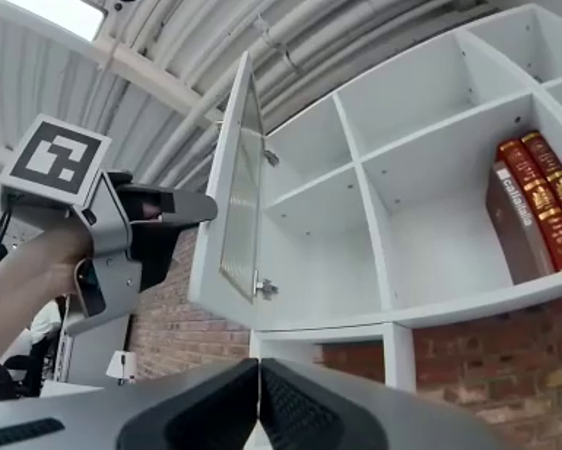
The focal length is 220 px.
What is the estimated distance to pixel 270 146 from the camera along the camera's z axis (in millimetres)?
779

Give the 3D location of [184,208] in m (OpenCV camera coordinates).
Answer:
(-0.090, -0.017, 0.196)

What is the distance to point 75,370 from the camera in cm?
126.3

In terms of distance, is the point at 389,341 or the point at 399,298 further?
the point at 399,298

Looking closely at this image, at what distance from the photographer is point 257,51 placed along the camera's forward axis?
1.00m

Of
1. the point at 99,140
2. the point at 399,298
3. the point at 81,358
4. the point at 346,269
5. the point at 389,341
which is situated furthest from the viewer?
the point at 81,358

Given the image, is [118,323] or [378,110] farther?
[118,323]

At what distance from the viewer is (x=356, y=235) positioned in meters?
0.65

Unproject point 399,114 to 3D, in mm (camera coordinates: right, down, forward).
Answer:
(381, -359, 652)

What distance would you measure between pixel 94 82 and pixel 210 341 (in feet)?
7.02

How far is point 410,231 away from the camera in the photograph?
1.815 ft

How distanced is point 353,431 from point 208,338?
115.2 cm

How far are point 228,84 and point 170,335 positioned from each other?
1608mm

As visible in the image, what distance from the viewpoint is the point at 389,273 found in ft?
1.11

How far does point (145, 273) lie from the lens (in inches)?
7.19

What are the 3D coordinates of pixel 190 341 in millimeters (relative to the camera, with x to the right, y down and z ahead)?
(-509, 655, 1075)

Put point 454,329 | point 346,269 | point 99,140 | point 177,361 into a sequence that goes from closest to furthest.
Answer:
point 99,140, point 454,329, point 346,269, point 177,361

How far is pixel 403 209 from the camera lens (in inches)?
22.93

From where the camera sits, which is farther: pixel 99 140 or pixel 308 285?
pixel 308 285

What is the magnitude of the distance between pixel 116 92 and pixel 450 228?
227.1cm

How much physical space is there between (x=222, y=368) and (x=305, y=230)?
616 millimetres

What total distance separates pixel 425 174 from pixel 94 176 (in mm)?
582

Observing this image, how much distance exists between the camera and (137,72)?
117.7 centimetres
